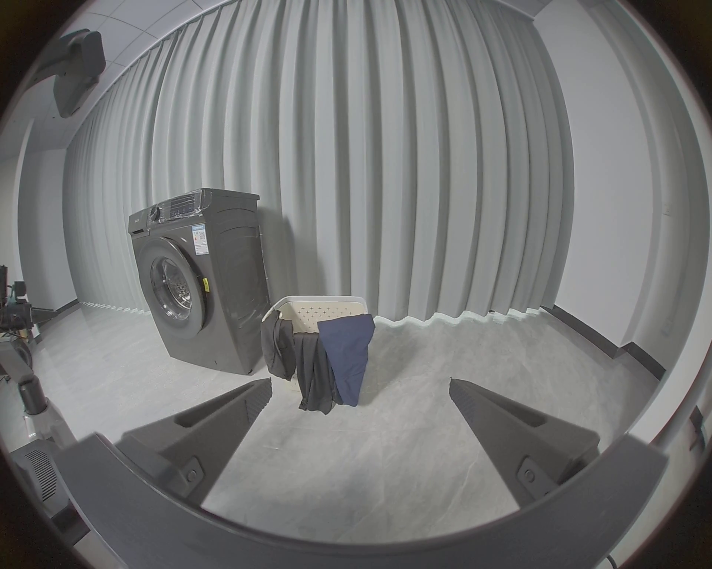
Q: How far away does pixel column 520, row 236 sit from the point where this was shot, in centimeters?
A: 104.0 cm.
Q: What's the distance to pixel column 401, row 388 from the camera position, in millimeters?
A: 763 mm.
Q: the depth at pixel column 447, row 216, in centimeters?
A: 108.8 cm.
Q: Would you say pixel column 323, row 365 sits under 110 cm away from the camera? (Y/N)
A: Y.
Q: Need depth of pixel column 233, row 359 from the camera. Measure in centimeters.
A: 75.7 cm.
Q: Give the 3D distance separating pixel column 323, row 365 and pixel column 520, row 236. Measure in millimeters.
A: 1420 mm.
